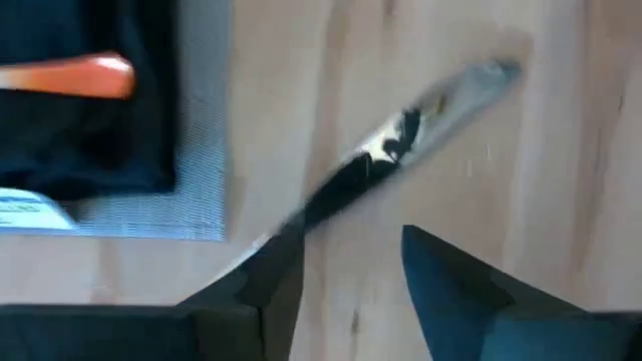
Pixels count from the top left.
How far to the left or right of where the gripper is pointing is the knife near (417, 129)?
right by 2.9 centimeters

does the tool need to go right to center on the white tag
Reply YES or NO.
NO

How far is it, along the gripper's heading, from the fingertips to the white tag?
1.9 centimeters

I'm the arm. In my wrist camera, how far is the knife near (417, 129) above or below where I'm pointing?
up by 3.0 centimeters

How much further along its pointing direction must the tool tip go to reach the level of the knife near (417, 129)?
3.8 centimeters

